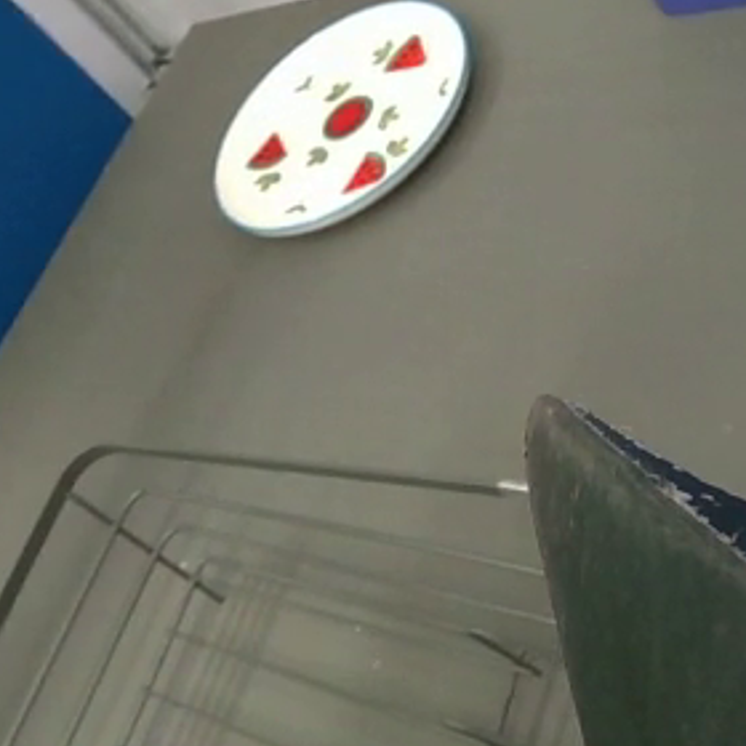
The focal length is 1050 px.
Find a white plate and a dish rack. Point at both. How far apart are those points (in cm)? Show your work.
White plate: pixel (361, 102), depth ~ 73.0 cm
Dish rack: pixel (275, 688), depth ~ 49.9 cm
Gap in the image plane ~ 32.4 cm
Depth gap = 73.0 - 49.9 = 23.1 cm
Distance = sqrt(gap in the image plane**2 + depth gap**2) = sqrt(32.4**2 + 23.1**2) = 39.8 cm
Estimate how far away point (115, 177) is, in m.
0.903
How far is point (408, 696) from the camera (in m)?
0.454
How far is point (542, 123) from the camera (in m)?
0.618
